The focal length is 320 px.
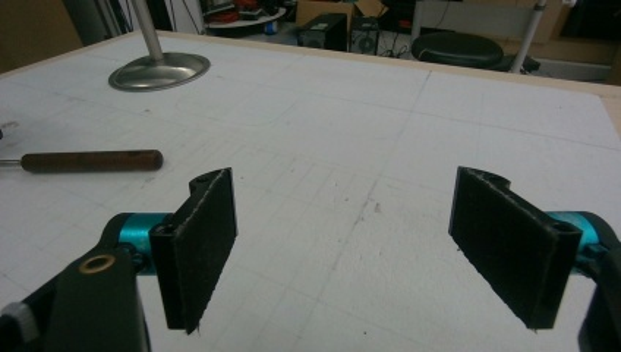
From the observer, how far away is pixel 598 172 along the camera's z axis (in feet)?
0.87

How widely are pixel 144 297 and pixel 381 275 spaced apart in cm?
14.6

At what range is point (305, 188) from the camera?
0.26 meters

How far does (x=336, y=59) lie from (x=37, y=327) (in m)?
0.49

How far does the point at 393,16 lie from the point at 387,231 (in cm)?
284.9

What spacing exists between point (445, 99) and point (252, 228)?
28.2cm

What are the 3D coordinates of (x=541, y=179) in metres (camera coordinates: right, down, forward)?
(0.191, 0.003, 0.261)

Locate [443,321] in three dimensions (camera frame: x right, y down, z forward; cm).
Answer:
(7.3, 8.0, 17.4)

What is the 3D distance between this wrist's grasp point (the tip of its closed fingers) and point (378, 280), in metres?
0.11

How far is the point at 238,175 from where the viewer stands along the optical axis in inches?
11.08

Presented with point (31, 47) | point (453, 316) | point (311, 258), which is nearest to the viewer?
point (453, 316)

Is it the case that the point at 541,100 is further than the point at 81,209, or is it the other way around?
the point at 541,100

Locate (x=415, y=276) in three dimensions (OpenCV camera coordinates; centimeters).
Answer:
(6.5, 6.2, 19.7)

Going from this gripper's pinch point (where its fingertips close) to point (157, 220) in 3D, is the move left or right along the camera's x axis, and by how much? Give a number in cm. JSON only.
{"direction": "left", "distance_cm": 4.6}

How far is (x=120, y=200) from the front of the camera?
0.858 feet

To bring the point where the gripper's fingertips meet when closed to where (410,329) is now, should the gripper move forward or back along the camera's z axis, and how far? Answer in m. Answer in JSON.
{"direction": "forward", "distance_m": 0.059}

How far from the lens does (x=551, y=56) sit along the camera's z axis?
6.747 ft

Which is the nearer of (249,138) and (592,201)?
(592,201)

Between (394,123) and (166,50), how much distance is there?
17.72 inches

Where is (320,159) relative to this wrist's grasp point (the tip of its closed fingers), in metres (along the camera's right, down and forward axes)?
(0.000, -0.022, 0.182)

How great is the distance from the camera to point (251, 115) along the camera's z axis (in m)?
0.37

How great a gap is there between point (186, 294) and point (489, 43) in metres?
1.37

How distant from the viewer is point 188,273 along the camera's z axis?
6.8 centimetres

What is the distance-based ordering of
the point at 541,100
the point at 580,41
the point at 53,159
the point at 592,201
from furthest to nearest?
the point at 580,41 > the point at 541,100 > the point at 53,159 > the point at 592,201

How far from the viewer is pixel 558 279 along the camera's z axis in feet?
0.21

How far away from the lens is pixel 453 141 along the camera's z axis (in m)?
0.31

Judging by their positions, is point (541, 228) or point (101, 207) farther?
point (101, 207)
